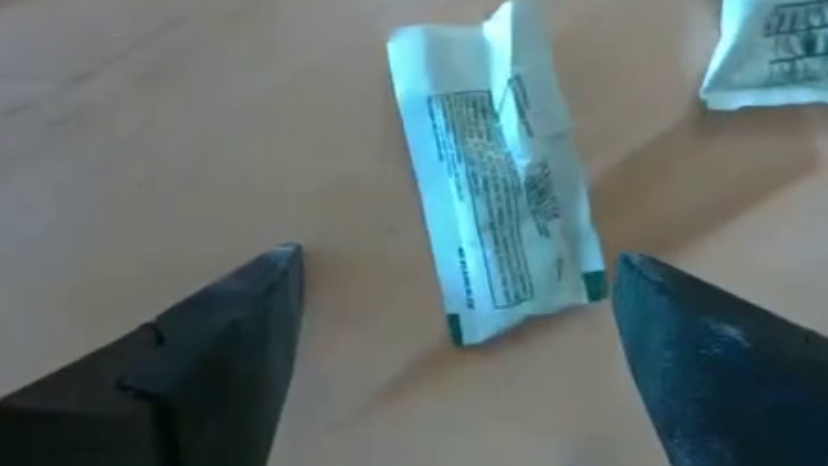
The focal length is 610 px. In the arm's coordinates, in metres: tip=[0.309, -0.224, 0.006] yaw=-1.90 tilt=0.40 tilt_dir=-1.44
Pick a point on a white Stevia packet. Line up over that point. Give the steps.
White Stevia packet: at (515, 253)
Where the gripper would land: (459, 276)
Error right in the picture ≈ 0.010 m
Error up in the picture ≈ 0.004 m
Picture right, in the arm's axes = (cos(yaw), sin(yaw)) = (cos(-1.90), sin(-1.90)) = (-0.323, -0.946)
Picture up, in the arm's axes = (-sin(yaw), cos(yaw)) = (0.946, -0.323)
Move = error right * picture right + error up * picture up = 0.010 * (-0.323, -0.946) + 0.004 * (0.946, -0.323) = (0.001, -0.011) m
Target = tip + move = (0.309, -0.224) + (0.001, -0.011) = (0.310, -0.235) m
Distance to move = sqrt(0.001^2 + (-0.011)^2) = 0.011 m
Lined up already (within 0.02 m)? 0.011 < 0.02, so yes
